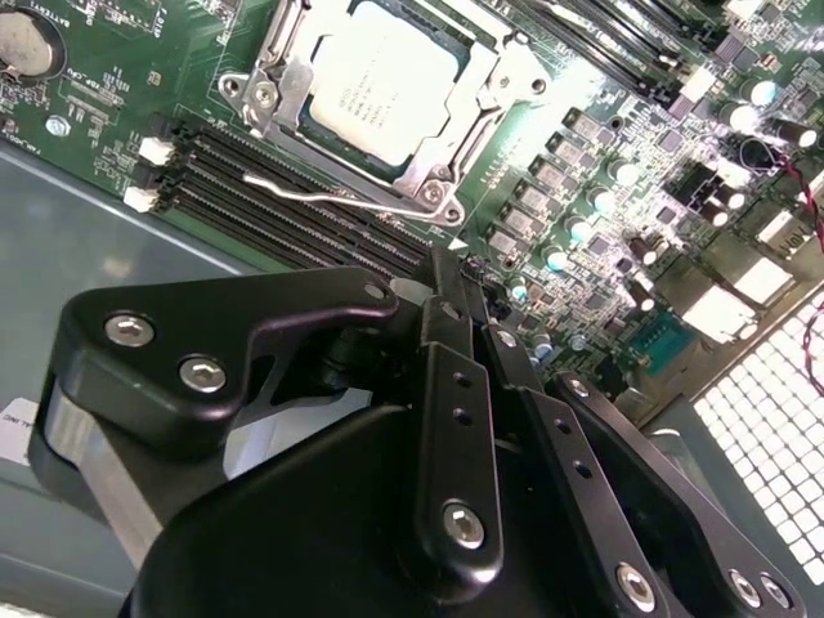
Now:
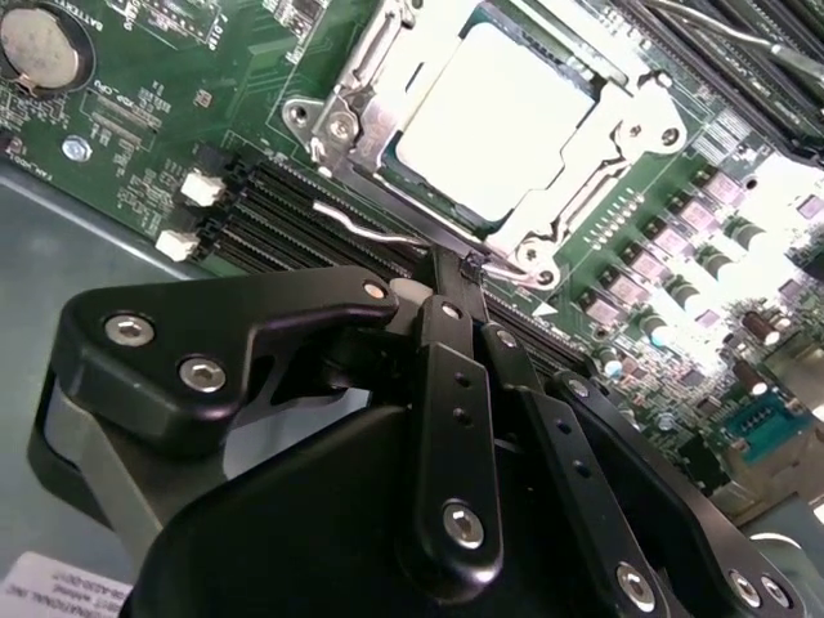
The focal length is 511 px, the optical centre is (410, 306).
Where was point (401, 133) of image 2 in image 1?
[312, 96]
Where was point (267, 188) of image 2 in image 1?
[213, 150]
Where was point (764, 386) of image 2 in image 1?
[651, 303]
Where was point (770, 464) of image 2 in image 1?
[666, 373]
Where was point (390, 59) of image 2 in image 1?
[296, 36]
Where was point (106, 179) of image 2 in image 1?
[83, 150]
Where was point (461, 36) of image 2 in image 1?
[350, 12]
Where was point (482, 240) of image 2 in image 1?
[391, 183]
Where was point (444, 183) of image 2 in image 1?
[352, 136]
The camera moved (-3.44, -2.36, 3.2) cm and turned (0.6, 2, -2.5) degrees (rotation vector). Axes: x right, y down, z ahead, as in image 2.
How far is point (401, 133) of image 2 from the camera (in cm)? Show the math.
Same point in image 1: (312, 96)
Lens distortion: small
With the camera's turn undone = (312, 96) rotated by (-0.6, -2, 2.5) degrees = (303, 96)
Parallax in x = 303 − 401 = -98 px
Pixels from centre = 303 − 410 = -107 px
Depth = (focal length × move right − pixels from centre × move ahead) / parallax = (511 × (-3.44) − (-107) × 3.2) / (-98) = (-1757.84 − (-342.4)) / (-98) = -1415.44 / (-98) = 14.4 cm
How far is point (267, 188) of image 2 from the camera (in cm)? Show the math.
Same point in image 1: (213, 150)
Lens distortion: small
With the camera's turn undone = (213, 150) rotated by (-0.6, -2, 2.5) degrees = (200, 145)
Parallax in x = 200 − 267 = -67 px
Pixels from centre = 200 − 410 = -210 px
Depth = (focal length × move right − pixels from centre × move ahead) / parallax = (511 × (-3.44) − (-210) × 3.2) / (-67) = (-1757.84 − (-672)) / (-67) = -1085.84 / (-67) = 16.2 cm
